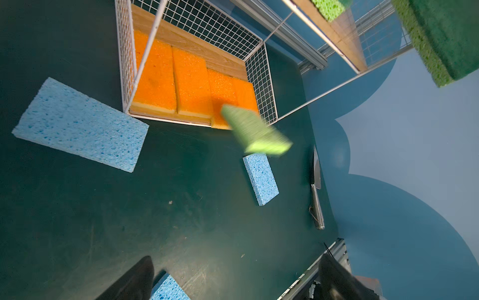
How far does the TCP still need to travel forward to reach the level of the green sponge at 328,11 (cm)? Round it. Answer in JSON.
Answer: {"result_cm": 13}
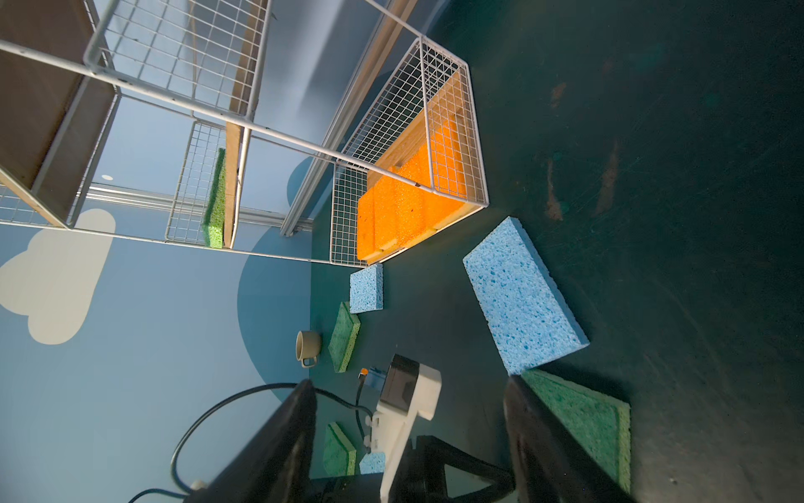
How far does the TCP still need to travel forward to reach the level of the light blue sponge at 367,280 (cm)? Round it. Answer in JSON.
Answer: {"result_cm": 38}
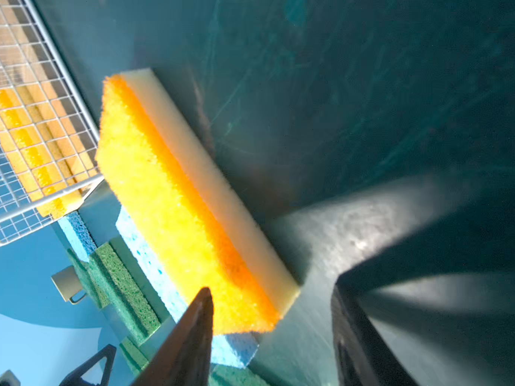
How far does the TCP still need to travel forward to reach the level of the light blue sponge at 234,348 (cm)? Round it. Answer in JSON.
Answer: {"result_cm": 2}
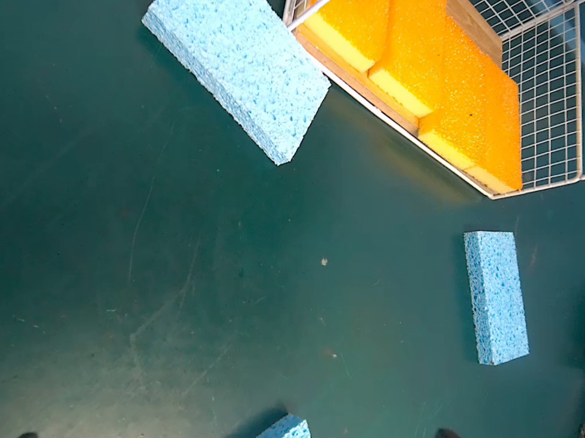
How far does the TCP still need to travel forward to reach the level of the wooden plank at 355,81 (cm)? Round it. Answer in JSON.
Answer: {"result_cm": 24}
